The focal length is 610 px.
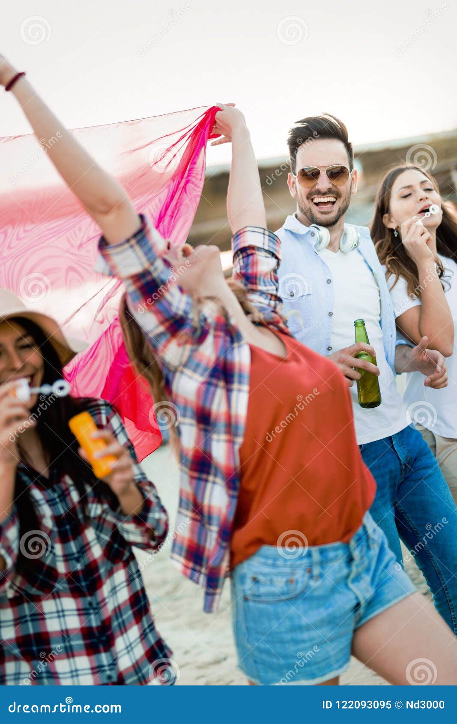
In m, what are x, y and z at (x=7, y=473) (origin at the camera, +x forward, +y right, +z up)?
(1.64, -0.59, -0.30)

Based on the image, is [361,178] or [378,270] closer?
[378,270]

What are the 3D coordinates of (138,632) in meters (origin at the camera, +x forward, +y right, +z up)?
(1.78, -0.26, -0.79)

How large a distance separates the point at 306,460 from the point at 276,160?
3.87 metres

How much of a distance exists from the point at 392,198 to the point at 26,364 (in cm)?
202

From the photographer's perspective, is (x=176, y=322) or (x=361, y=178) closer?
(x=176, y=322)

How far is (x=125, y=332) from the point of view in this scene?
180 centimetres

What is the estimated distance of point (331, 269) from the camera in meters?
2.63

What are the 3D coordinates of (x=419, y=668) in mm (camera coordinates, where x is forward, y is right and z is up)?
(1730, 539, -864)

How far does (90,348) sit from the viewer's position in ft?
7.56

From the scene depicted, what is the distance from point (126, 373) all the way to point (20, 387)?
2.07 feet

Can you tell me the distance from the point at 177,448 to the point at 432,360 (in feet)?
4.64

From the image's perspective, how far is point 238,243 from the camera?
2045 millimetres

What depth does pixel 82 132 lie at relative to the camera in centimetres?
252

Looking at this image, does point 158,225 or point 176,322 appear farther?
point 158,225

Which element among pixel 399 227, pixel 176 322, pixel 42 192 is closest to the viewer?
pixel 176 322

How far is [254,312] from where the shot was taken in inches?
73.9

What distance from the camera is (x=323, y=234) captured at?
260cm

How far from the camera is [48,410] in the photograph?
1812mm

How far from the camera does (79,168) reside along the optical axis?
155 centimetres

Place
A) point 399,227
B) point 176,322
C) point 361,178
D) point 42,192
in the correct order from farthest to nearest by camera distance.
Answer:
1. point 361,178
2. point 399,227
3. point 42,192
4. point 176,322

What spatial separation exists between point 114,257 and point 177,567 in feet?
2.92

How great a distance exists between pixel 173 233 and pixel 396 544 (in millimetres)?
1538
